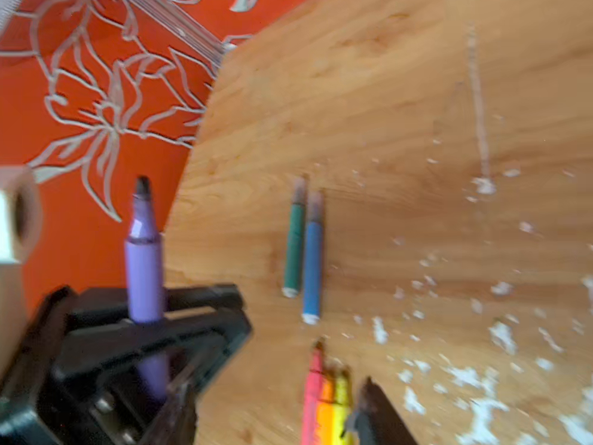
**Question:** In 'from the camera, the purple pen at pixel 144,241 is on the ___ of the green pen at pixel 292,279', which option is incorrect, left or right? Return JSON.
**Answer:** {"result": "right"}

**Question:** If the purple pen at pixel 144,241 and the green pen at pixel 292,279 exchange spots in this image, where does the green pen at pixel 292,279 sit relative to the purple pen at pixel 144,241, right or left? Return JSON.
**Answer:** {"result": "left"}

